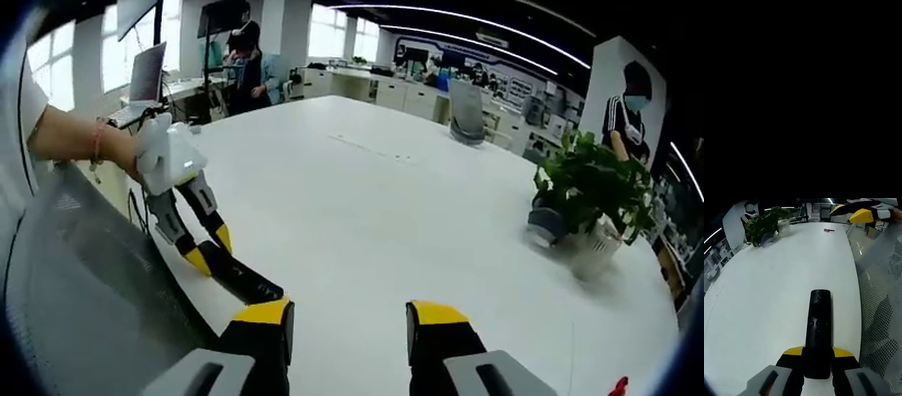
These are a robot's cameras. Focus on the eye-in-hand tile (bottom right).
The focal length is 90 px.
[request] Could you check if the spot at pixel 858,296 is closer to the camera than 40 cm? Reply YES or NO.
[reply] YES.
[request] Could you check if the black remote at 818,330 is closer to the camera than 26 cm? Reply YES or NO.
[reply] YES.
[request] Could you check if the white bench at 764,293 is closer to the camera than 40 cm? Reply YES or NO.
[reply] YES.
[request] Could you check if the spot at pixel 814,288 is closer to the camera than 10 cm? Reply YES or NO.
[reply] NO.
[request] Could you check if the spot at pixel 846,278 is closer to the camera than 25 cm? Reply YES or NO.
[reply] YES.
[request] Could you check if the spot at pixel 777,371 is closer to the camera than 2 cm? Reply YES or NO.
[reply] NO.
